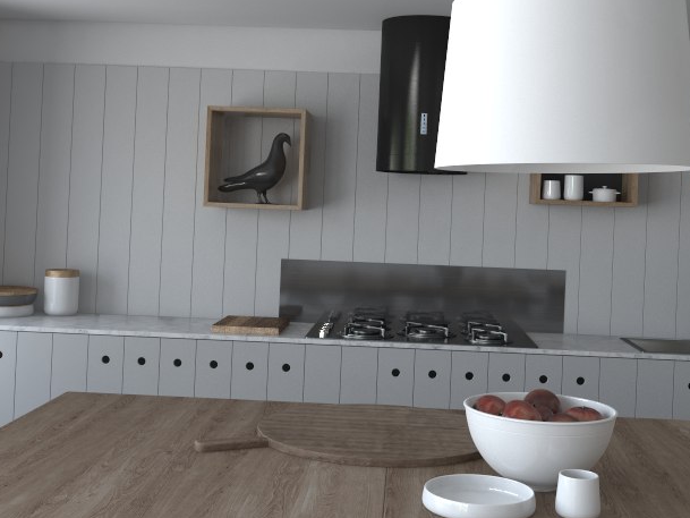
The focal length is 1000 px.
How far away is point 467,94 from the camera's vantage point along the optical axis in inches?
63.3

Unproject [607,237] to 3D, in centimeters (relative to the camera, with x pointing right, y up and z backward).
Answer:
(124, 10, -468)

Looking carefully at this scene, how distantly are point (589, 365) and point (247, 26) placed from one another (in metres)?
2.23

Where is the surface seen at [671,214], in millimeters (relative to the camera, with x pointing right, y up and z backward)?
(1530, 208, -4657)

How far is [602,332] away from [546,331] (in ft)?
0.85

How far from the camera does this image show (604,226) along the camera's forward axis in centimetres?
468

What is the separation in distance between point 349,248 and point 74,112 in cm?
148

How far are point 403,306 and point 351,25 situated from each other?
134cm

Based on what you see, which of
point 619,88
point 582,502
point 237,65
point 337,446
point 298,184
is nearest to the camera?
point 619,88

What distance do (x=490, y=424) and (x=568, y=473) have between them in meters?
0.17

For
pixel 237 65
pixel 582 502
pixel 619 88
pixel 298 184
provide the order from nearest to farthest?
pixel 619 88
pixel 582 502
pixel 298 184
pixel 237 65

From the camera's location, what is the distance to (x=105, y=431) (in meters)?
2.45

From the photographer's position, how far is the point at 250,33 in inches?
187

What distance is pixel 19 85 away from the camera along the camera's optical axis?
190 inches

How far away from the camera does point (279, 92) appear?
4.74 m

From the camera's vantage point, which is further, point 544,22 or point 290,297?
point 290,297

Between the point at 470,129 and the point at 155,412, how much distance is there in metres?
1.44

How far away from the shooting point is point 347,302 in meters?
4.77

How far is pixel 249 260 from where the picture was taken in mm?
4791

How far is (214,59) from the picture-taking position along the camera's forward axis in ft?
15.6

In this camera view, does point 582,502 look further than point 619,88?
Yes

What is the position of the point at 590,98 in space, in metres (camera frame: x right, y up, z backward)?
(0.37, 0.24, -1.50)

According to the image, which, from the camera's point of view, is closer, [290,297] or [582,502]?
[582,502]
